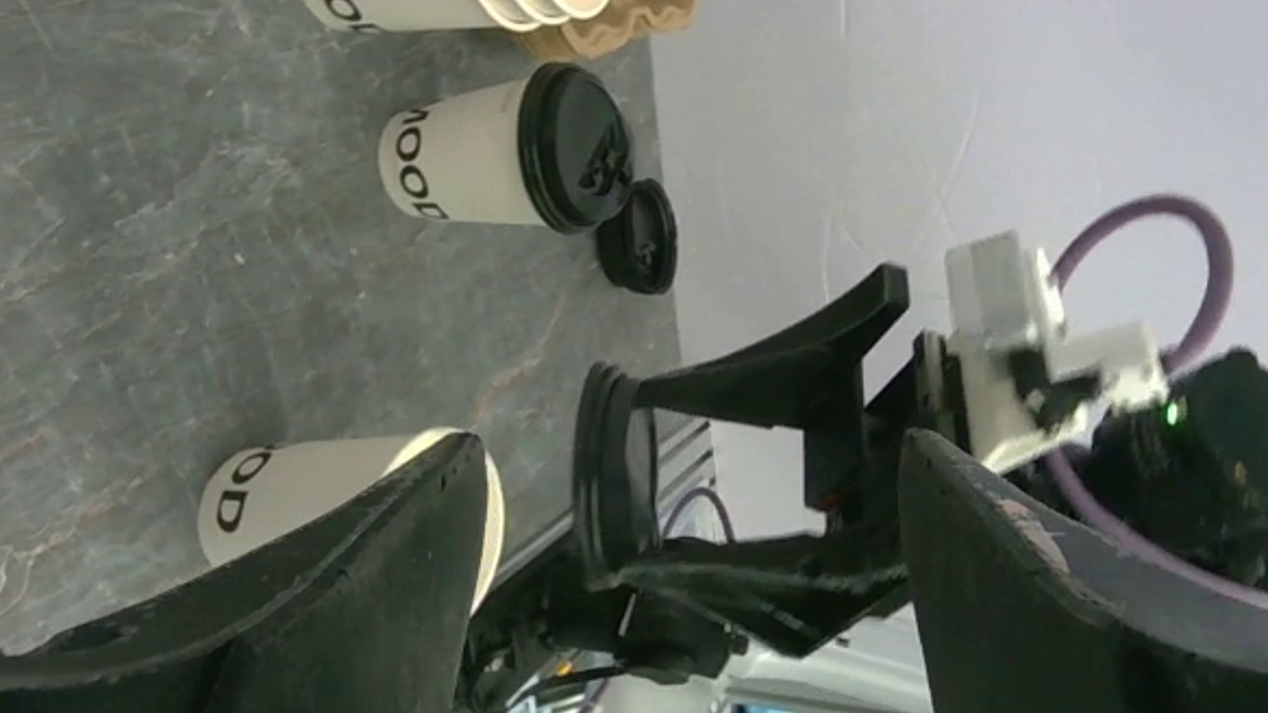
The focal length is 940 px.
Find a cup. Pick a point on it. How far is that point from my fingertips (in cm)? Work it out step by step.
Where the fingertips would meet: at (687, 447), depth ≈ 14.9 cm
Cup: at (510, 153), depth ≈ 46.5 cm
Ahead = object depth - fingertip depth = 46.5 - 14.9 = 31.6 cm
Right of the fingertips ≈ -9.2 cm
Down from the fingertips ≈ -10.6 cm
Straight-line distance = √(ahead² + right² + down²) = √(31.6² + (-9.2)² + (-10.6)²) = 34.6 cm
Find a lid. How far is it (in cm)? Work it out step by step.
Location: (573, 129)
Opposite edges: (569, 65), (582, 229)
Apparent span = √((582 - 569)² + (229 - 65)²) = 165 px
Real span ≈ 8.4 cm
Depth = focal length · real span / apparent span = 940 · 8.4 / 165 = 47.9 cm
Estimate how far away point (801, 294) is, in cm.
87.4
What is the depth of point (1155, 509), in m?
0.323
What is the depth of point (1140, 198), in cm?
72.8
